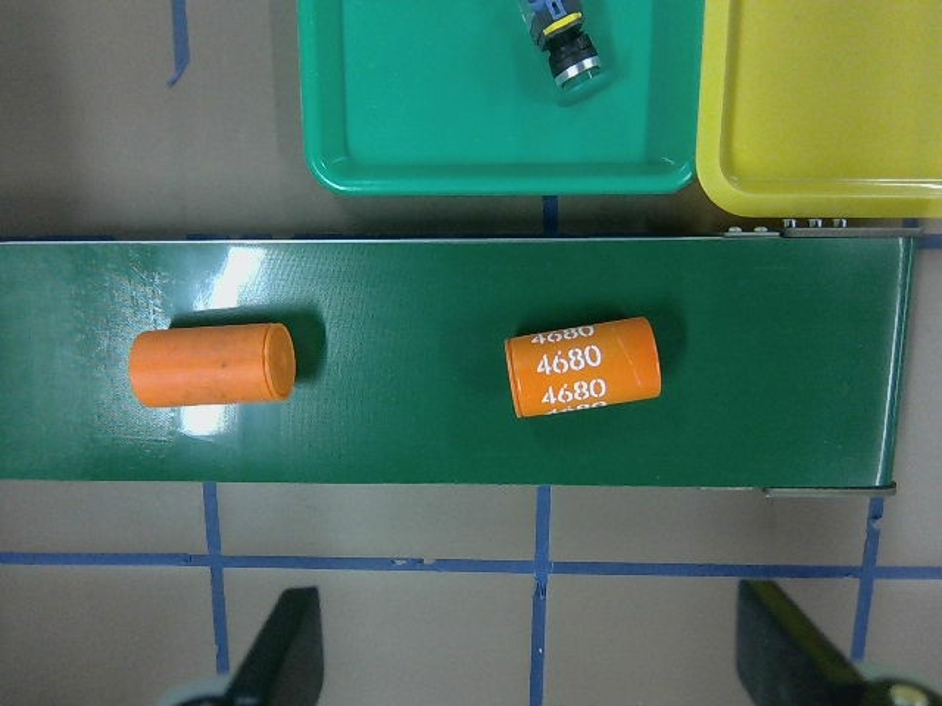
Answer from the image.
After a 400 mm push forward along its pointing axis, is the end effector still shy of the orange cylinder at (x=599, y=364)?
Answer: no
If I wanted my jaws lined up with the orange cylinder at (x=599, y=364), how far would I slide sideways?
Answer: 57 mm to the right
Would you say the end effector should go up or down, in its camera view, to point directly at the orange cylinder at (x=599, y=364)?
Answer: up
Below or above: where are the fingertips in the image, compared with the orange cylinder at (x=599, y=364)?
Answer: below
